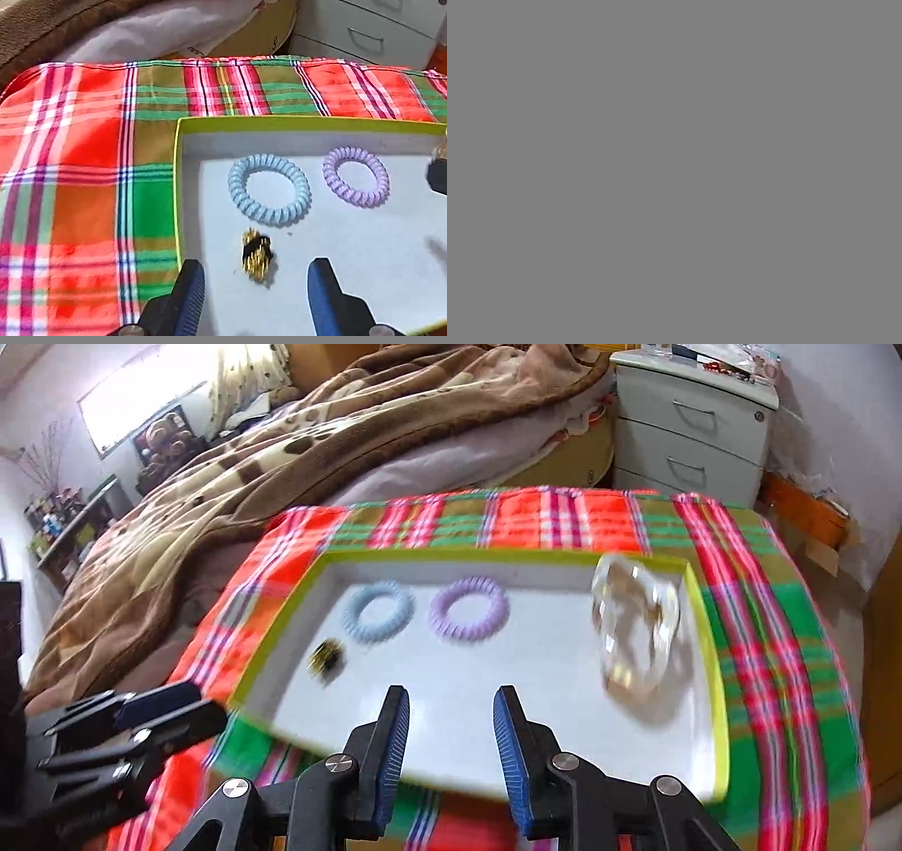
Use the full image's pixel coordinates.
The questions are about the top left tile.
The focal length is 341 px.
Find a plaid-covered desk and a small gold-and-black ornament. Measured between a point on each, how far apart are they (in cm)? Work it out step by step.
Plaid-covered desk: pixel (59, 187), depth ≈ 19.1 cm
Small gold-and-black ornament: pixel (257, 253), depth ≈ 17.5 cm
Offset in the image plane ≈ 13.0 cm
Depth offset = 19.1 − 17.5 = 1.6 cm
Distance = √(offset in the image plane² + depth offset²) = √(13.0² + 1.6²) = 13.1 cm
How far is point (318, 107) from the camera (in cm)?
28.6
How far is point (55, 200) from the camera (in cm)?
18.6
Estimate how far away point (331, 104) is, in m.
0.291
